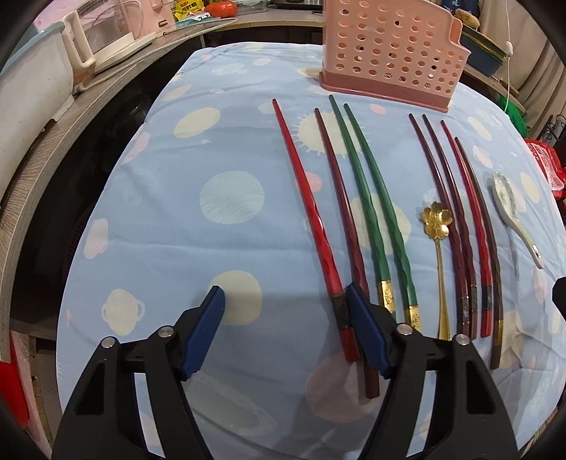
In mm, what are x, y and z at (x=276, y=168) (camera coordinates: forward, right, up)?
(162, -5, 46)

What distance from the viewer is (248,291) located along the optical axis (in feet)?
0.40

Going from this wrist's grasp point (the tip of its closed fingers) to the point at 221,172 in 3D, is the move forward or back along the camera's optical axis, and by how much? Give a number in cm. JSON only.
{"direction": "forward", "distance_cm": 3.2}

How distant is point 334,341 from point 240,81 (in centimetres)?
30.2

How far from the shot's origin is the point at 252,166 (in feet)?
0.54

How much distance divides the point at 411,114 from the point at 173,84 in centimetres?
34.5

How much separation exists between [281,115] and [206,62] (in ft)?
0.83

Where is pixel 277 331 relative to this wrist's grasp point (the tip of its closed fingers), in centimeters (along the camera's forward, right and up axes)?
(-2.0, -0.3, -2.2)

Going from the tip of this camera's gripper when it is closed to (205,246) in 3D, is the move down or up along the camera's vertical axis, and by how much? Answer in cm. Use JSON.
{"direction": "up", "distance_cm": 2.4}

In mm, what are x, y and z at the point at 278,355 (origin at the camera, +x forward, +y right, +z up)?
(105, -2, -69)

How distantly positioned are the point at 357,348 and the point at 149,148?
0.822ft

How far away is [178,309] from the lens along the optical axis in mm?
117

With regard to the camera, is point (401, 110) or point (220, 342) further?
point (401, 110)

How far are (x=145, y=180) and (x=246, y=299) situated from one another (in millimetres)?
143

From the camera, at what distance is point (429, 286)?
116 mm

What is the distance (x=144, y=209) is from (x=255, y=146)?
0.11 meters

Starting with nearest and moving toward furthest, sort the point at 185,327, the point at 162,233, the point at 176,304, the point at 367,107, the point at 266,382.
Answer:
the point at 185,327 < the point at 266,382 < the point at 176,304 < the point at 162,233 < the point at 367,107

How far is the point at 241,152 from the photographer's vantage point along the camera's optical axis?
172 millimetres

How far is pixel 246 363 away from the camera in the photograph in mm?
103

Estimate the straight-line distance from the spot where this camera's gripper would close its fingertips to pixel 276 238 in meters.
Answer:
0.03

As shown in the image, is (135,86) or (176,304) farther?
(135,86)

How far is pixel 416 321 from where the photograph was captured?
0.10 meters

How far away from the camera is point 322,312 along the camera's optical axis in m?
0.12

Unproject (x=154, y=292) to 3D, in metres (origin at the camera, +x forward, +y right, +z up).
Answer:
(0.122, -0.086, -0.042)

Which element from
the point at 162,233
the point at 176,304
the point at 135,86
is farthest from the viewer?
the point at 135,86

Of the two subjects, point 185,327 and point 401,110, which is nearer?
point 185,327

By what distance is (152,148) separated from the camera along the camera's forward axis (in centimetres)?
18.6
